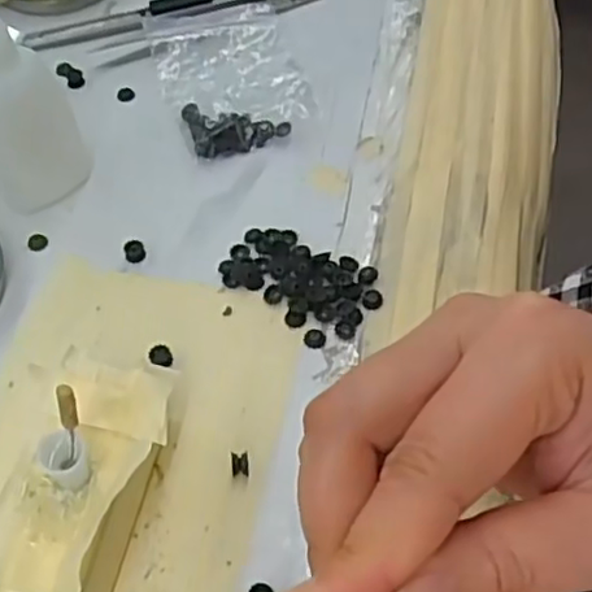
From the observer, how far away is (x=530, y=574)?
0.167m

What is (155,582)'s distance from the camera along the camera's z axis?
0.256 meters

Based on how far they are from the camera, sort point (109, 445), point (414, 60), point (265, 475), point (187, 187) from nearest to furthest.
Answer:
point (109, 445)
point (265, 475)
point (187, 187)
point (414, 60)

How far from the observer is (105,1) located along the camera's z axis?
435mm

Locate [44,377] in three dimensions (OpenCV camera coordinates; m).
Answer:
(-0.084, 0.027, 0.262)

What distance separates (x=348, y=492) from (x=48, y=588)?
4.17 inches

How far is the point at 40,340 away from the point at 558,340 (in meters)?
0.208

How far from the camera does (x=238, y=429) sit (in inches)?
11.32

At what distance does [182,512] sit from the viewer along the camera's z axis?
27.0cm

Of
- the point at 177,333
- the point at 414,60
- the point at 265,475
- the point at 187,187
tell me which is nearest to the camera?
the point at 265,475

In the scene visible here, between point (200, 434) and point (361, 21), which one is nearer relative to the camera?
point (200, 434)

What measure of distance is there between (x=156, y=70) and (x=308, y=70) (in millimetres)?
75

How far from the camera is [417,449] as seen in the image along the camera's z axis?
16.7 centimetres

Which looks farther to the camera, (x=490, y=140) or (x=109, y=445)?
(x=490, y=140)

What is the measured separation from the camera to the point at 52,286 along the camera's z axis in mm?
328

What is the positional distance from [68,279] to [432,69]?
198mm

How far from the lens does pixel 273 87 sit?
380mm

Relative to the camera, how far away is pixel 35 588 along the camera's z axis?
0.727 feet

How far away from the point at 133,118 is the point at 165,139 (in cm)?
2.2

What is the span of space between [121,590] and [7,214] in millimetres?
173

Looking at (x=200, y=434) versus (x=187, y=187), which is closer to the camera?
(x=200, y=434)

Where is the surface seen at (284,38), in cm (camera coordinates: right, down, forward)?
(-0.6, -12.9, 41.2)

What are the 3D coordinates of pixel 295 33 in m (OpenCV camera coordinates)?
(-0.001, -0.132, 0.415)
